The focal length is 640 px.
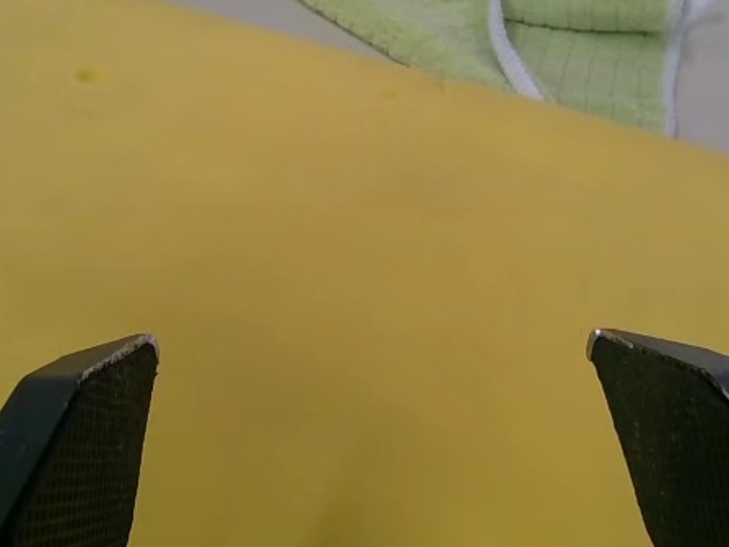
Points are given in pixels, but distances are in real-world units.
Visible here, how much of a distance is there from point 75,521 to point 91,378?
1.6 centimetres

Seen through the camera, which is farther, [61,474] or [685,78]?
[685,78]

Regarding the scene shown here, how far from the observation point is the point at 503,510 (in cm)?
14.2

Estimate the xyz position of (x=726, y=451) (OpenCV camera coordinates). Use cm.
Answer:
(3.9, 1.9, 7.0)

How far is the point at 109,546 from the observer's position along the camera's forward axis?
0.251 feet

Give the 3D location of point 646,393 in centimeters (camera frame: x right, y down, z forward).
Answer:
(3.8, 1.6, 8.7)

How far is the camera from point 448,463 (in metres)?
0.149

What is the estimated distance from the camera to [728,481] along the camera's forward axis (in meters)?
0.070

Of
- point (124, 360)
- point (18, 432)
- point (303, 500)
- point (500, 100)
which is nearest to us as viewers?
point (18, 432)

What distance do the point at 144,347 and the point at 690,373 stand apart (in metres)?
0.074

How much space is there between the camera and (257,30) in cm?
31.1

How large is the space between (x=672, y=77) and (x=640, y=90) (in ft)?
0.084

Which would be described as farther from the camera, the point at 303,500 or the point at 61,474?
the point at 303,500

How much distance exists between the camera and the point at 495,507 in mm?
143

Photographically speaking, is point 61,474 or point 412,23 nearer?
point 61,474

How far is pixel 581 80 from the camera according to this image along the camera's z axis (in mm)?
340

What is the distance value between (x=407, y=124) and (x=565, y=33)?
0.168m

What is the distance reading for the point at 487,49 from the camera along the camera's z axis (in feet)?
1.133

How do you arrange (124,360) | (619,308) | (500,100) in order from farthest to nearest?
1. (500,100)
2. (619,308)
3. (124,360)

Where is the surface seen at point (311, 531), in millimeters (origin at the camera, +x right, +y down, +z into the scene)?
(-12, 56, 133)

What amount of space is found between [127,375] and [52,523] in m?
0.027

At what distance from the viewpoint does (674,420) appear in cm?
8.0
